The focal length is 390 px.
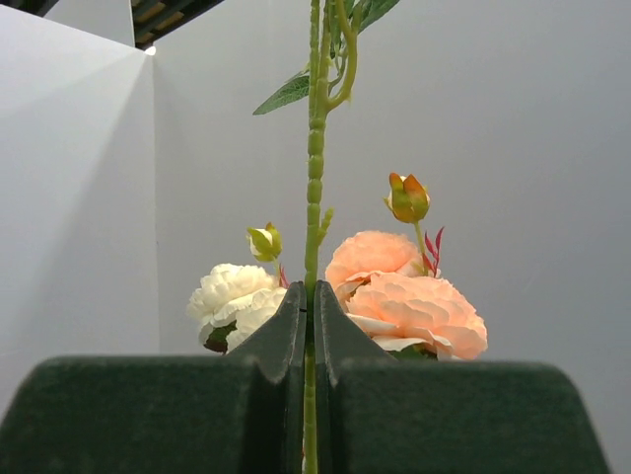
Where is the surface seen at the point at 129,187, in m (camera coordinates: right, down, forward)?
(-0.415, -0.121, 0.858)

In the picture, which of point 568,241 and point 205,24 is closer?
point 568,241

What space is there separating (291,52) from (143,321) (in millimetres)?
655

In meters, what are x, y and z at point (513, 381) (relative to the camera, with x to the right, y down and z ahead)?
(0.017, 0.012, 0.033)

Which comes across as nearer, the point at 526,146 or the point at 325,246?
the point at 526,146

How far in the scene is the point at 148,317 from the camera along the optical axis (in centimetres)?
89.0

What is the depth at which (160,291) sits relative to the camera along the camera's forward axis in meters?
0.902

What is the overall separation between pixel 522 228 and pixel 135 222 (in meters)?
0.776

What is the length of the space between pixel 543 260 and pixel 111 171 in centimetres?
82.0

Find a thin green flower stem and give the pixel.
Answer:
[314, 169]

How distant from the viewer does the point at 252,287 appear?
0.278 m

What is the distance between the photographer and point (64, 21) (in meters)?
0.883

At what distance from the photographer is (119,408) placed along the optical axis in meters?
0.031

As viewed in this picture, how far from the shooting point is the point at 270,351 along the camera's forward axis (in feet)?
0.268

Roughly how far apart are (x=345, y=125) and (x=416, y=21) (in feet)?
0.524

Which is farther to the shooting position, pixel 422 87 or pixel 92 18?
pixel 92 18

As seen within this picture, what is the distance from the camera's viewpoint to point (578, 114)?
0.385 meters

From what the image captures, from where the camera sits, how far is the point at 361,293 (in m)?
0.203
